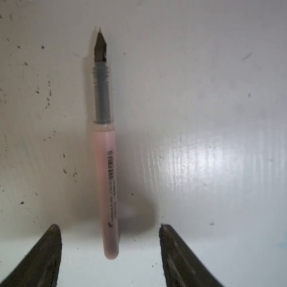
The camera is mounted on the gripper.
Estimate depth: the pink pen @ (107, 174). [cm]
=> 9.2
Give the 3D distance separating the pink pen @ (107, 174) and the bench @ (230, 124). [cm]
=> 7.1
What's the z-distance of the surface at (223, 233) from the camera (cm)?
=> 11.5
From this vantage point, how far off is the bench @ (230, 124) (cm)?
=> 9.6
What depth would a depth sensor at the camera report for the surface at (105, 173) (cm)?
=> 9.1
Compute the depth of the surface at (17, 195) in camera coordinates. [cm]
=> 9.1
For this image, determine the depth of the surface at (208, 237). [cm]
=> 11.5
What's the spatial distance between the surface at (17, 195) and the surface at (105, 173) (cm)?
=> 6.2
